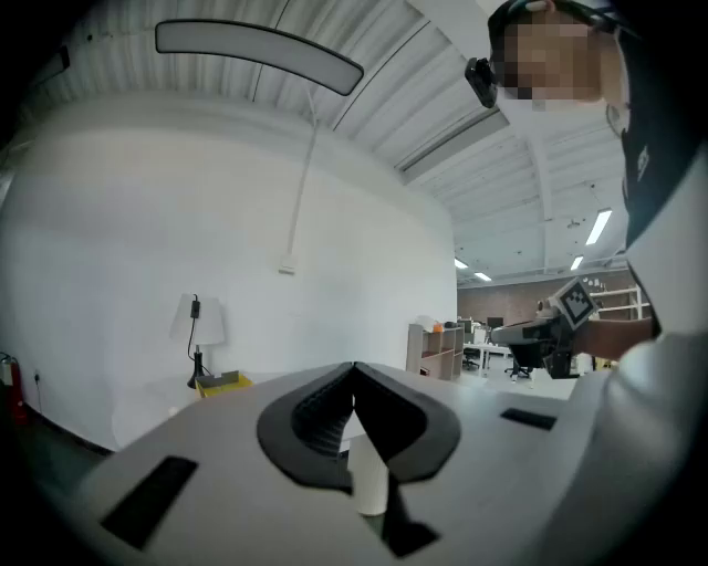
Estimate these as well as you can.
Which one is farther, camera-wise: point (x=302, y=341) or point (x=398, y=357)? point (x=398, y=357)
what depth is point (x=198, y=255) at 63 centimetres
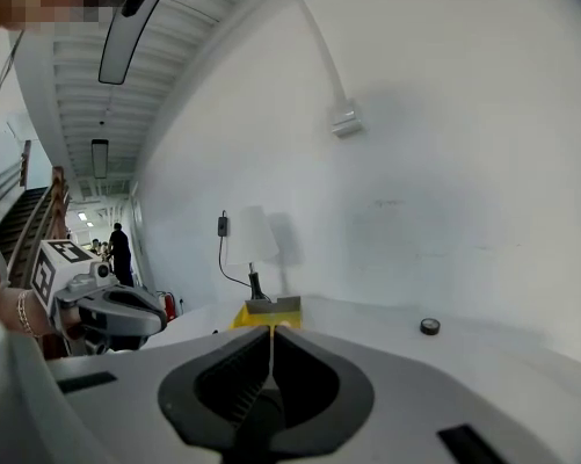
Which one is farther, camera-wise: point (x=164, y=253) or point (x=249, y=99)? point (x=164, y=253)
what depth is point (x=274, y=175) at 68 centimetres
